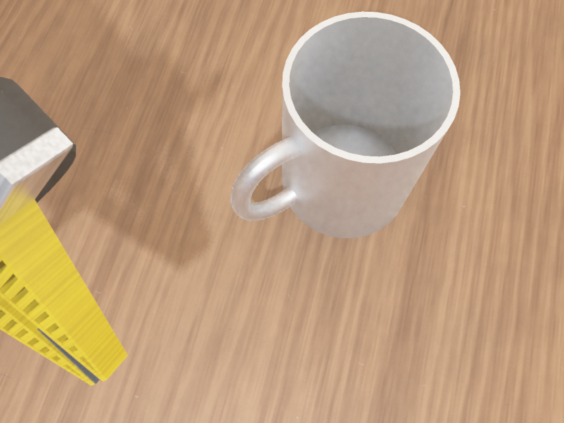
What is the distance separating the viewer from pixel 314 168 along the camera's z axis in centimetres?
24.6

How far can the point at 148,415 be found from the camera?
11.14 inches

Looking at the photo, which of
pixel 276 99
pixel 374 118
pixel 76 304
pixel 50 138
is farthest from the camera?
pixel 276 99

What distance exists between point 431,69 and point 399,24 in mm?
26

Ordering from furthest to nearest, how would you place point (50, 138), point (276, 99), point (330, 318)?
point (276, 99), point (330, 318), point (50, 138)

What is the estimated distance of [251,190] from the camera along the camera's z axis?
0.810 ft

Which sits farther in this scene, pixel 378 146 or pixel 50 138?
pixel 378 146

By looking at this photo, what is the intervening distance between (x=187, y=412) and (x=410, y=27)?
0.23 m

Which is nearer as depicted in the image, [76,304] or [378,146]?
[76,304]

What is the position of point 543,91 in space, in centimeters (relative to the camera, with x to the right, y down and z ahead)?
(17.5, -8.0, 35.4)

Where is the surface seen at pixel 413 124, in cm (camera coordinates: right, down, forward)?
(7.3, -4.8, 29.4)

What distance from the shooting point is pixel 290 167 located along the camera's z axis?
27.6 centimetres

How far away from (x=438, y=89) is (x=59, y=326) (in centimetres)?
19.4

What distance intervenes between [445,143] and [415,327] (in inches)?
4.74

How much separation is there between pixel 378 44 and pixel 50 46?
9.21 inches

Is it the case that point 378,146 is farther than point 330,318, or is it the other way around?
point 378,146

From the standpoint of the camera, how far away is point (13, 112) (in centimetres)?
14.6

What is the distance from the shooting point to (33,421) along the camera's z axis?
28.2 cm

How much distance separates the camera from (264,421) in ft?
0.93

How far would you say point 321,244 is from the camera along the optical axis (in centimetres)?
31.7

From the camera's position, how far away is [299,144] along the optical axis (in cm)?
24.0

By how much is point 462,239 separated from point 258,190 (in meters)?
0.13

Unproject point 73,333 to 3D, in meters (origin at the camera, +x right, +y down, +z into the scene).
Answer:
(-0.061, 0.036, 0.155)
